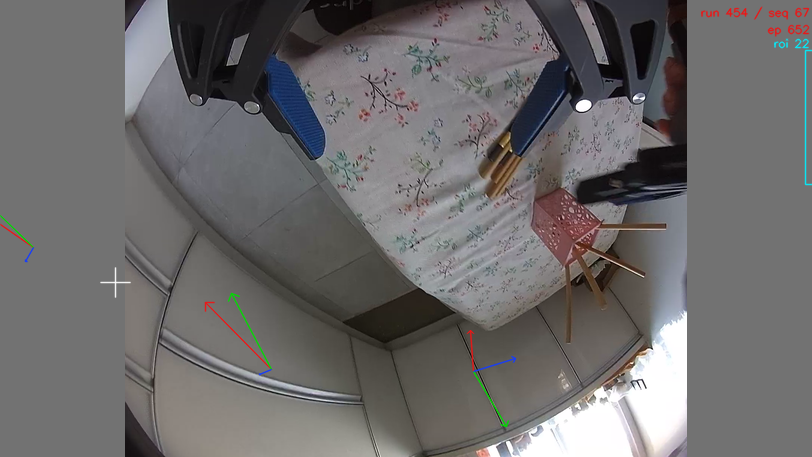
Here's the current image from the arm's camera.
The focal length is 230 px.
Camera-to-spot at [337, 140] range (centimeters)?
19.3 cm
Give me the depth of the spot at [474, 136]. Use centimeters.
22.8 cm
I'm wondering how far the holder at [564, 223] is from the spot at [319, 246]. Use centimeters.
64.6 cm
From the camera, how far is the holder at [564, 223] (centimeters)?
28.1 cm
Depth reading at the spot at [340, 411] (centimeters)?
55.9 cm
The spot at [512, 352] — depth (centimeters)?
90.4 cm
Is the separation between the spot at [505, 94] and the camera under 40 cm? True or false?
True
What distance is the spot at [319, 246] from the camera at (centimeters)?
68.4 cm
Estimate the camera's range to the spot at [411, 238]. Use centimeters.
30.2 cm
